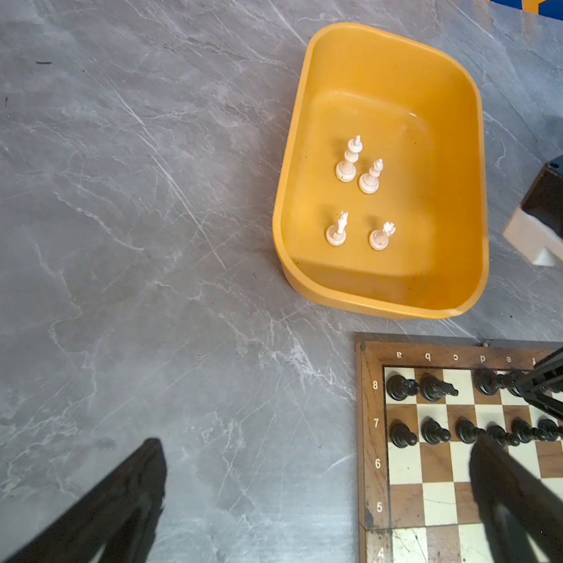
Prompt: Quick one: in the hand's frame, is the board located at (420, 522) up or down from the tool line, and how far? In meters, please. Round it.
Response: Down 0.16 m.

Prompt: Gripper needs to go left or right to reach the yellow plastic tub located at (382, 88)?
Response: Right.

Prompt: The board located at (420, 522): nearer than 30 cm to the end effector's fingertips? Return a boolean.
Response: True

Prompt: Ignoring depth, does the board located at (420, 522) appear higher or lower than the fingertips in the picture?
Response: Lower.

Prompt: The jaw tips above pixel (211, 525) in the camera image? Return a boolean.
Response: True.

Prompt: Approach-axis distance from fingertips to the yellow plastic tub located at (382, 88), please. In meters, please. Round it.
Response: 0.32 m.

